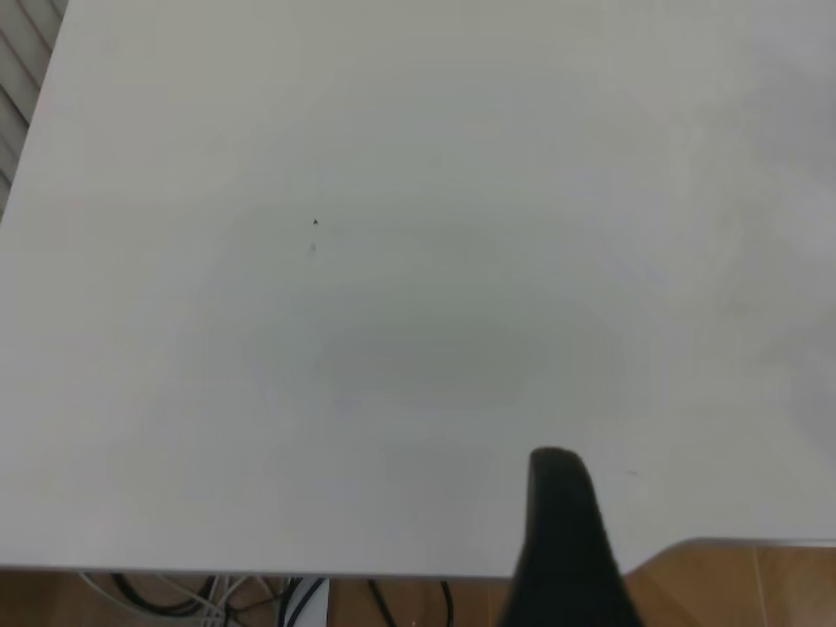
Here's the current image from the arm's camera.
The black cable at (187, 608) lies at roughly 133.8 cm from the camera.
